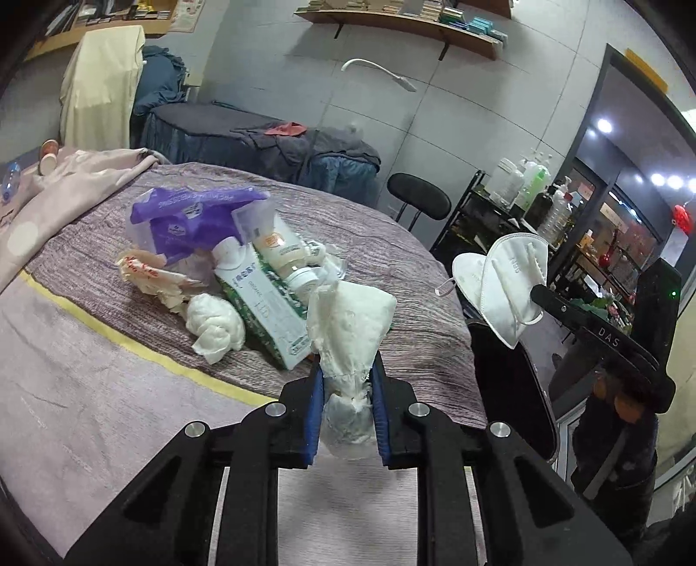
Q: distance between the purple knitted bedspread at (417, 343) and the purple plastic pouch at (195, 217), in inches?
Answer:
10.4 inches
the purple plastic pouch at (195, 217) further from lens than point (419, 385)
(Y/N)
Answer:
N
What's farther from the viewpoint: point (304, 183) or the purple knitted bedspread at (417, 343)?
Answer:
point (304, 183)
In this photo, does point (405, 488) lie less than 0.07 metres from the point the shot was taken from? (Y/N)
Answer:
N
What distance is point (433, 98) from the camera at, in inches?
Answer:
39.2 inches
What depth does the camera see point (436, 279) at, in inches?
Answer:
15.8 inches
